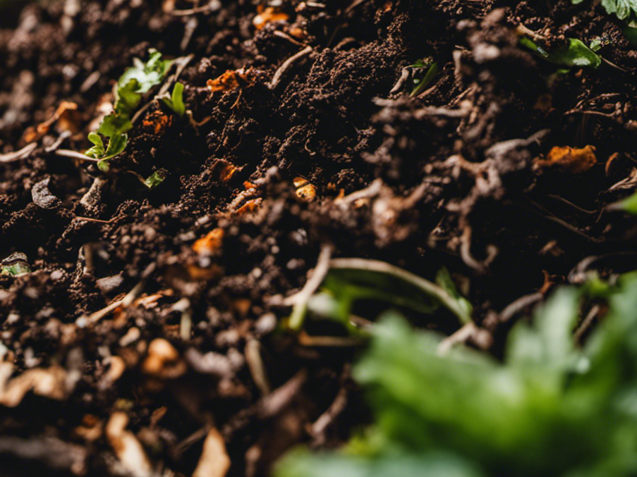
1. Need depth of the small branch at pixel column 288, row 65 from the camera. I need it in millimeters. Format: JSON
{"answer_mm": 299}
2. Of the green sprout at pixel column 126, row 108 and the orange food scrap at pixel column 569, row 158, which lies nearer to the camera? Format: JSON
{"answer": "orange food scrap"}
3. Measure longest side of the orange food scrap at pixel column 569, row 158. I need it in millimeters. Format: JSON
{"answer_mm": 24}
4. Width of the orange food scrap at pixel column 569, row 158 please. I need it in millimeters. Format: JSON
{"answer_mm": 11}
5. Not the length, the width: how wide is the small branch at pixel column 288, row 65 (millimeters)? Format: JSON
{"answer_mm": 4}
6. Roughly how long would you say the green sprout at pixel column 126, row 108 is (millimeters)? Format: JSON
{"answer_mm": 60}
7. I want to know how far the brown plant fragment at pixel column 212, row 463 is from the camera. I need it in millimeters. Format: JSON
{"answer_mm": 215}
